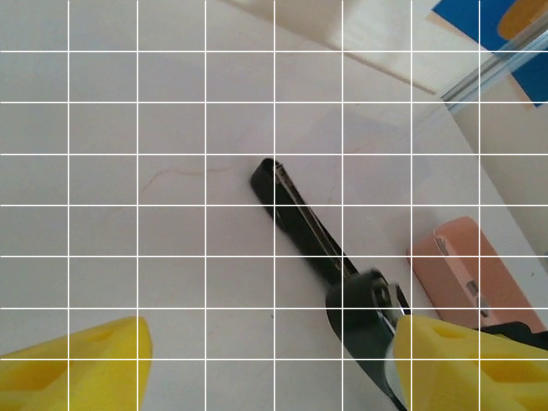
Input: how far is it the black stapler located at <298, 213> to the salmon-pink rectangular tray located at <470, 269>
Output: 0.300 metres
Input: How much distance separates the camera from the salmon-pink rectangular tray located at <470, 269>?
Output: 0.486 metres
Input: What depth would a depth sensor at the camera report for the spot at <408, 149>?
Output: 0.584 metres
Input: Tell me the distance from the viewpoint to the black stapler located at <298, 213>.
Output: 0.321 metres
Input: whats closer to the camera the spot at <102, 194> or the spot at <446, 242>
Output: the spot at <102, 194>
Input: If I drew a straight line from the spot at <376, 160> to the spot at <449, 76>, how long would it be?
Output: 0.434 metres
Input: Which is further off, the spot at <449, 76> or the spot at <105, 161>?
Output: the spot at <449, 76>
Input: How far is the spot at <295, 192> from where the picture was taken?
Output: 0.324 metres
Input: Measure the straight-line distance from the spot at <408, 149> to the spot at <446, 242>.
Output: 0.166 metres
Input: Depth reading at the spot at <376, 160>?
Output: 0.505 metres
